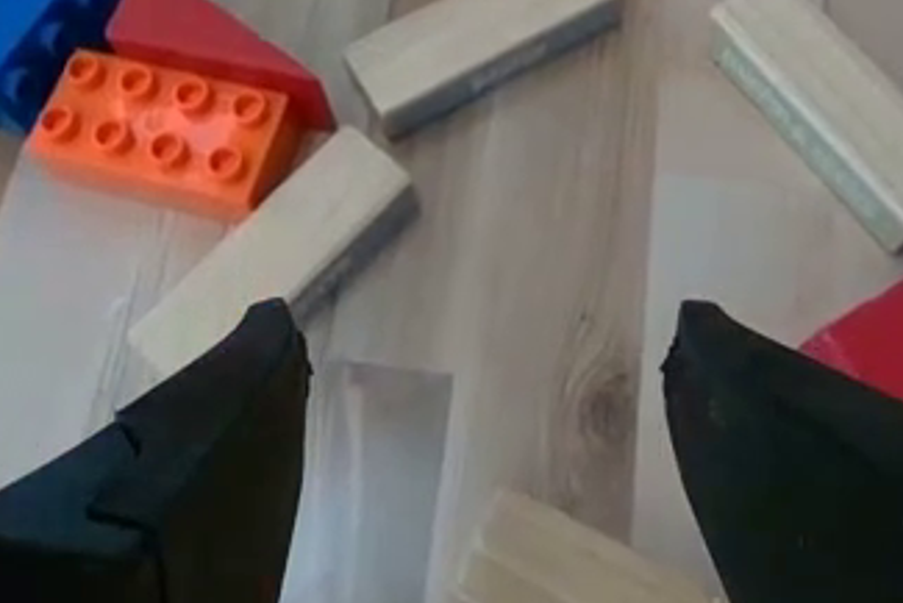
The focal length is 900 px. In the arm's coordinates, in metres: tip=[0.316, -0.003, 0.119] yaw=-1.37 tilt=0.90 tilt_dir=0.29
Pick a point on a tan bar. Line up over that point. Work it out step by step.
Tan bar: pixel (587, 590)
Spot straight below the gripper: (498, 519)
Error right in the picture: about 0.018 m
Error up in the picture: about -0.014 m
Picture right, in the arm's axes = (cos(yaw), sin(yaw)) = (cos(-1.37), sin(-1.37)) = (0.199, -0.980)
Picture up, in the arm's axes = (-sin(yaw), cos(yaw)) = (0.980, 0.199)
Move = error right * picture right + error up * picture up = 0.018 * (0.199, -0.980) + (-0.014) * (0.980, 0.199) = (-0.010, -0.020) m
Target = tip + move = (0.316, -0.003) + (-0.010, -0.020) = (0.306, -0.023) m
Length of the move = sqrt((-0.010)^2 + (-0.020)^2) = 0.022 m
Lined up before the move (within 0.02 m)? 0.022 >= 0.02, so no
